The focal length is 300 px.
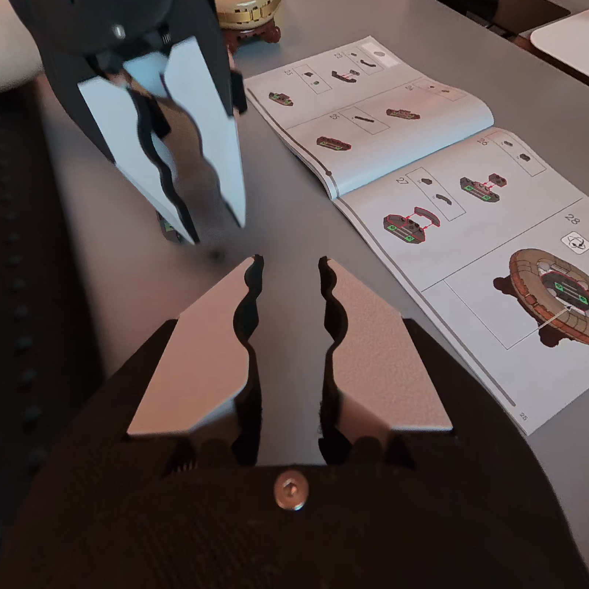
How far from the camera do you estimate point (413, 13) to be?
36.2 centimetres

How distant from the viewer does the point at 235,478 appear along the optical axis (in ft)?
0.174

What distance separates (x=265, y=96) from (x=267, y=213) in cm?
15.4

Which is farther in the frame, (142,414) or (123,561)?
(142,414)

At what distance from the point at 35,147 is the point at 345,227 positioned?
0.911 feet

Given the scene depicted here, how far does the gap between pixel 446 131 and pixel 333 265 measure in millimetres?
221

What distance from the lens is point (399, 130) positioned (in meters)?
0.253

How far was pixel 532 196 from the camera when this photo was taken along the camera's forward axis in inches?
9.11

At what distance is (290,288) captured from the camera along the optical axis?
0.206 m

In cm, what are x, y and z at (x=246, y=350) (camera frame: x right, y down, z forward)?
(-1.3, 1.6, 8.4)

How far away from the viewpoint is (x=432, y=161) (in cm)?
24.9

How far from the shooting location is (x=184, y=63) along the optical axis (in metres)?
0.154

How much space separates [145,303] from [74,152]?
0.185 metres

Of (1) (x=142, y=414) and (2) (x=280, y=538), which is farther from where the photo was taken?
(1) (x=142, y=414)

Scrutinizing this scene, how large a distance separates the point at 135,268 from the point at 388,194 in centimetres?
20.3

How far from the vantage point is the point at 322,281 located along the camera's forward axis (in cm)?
12.8

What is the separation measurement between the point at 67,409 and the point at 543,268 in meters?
0.307

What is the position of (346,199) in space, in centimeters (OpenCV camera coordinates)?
(4.3, -7.8, 23.7)

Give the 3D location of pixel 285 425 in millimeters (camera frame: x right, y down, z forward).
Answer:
(-5, 74, 170)

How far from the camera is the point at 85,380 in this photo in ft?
0.562
